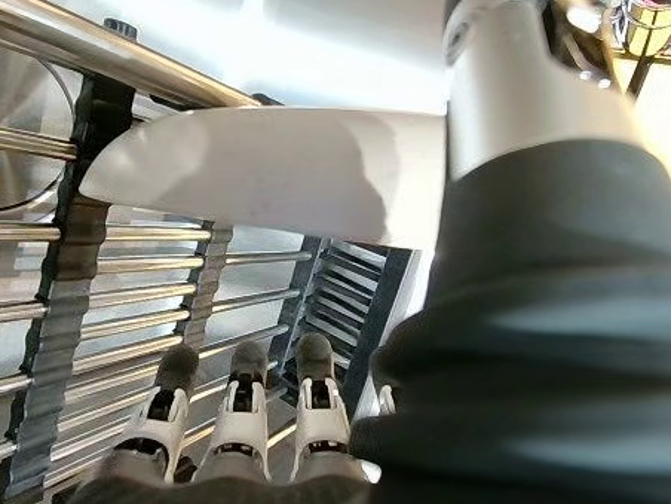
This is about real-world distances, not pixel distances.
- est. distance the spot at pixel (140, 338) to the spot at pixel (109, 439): 57 mm
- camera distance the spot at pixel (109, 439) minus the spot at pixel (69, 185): 70 mm
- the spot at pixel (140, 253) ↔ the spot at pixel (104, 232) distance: 32 mm
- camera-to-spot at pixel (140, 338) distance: 226 mm
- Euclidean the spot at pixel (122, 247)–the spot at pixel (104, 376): 67 mm
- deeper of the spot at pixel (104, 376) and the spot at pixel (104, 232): the spot at pixel (104, 376)
